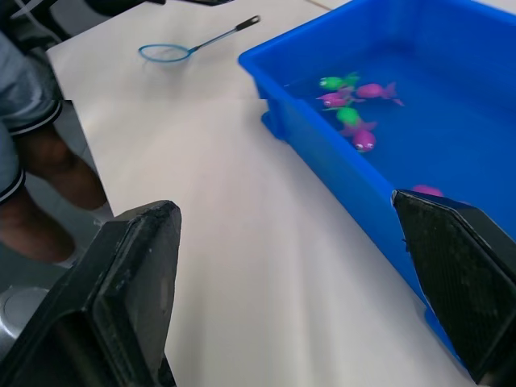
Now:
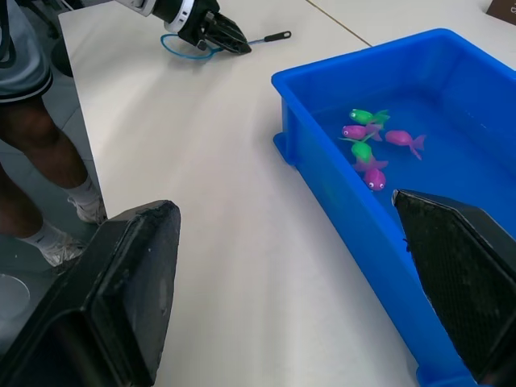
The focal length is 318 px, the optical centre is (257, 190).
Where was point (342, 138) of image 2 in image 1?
[325, 109]
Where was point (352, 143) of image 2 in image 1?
[337, 111]
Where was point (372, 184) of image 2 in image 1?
[361, 145]
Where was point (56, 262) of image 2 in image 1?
hidden
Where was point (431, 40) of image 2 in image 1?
out of view
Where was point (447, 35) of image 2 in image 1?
out of view
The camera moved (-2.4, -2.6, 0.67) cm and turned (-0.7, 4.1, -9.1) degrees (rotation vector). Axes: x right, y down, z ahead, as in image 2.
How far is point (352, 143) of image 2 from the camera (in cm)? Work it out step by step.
Match in image 1: (337, 111)
Lens distortion: small
With the camera's turn undone = (337, 111) rotated by (0.7, -4.1, 9.1) degrees = (325, 120)
Shift in x = 325 − 352 = -27 px
Pixels from centre = 325 − 257 = 68 px
Depth = (focal length × move right − pixels from centre × move ahead) ÷ shift = (318 × (-2.4) − 68 × 0.67) ÷ (-27) = (-763.2 − 45.56) ÷ (-27) = -808.76 ÷ (-27) = 30.0 cm
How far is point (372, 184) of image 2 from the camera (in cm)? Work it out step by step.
Match in image 1: (361, 145)
Lens distortion: small
With the camera's turn undone = (361, 145) rotated by (0.7, -4.1, 9.1) degrees = (343, 157)
Shift in x = 343 − 372 = -29 px
Pixels from centre = 343 − 257 = 86 px
Depth = (focal length × move right − pixels from centre × move ahead) ÷ shift = (318 × (-2.4) − 86 × 0.67) ÷ (-29) = (-763.2 − 57.62) ÷ (-29) = -820.82 ÷ (-29) = 28.3 cm
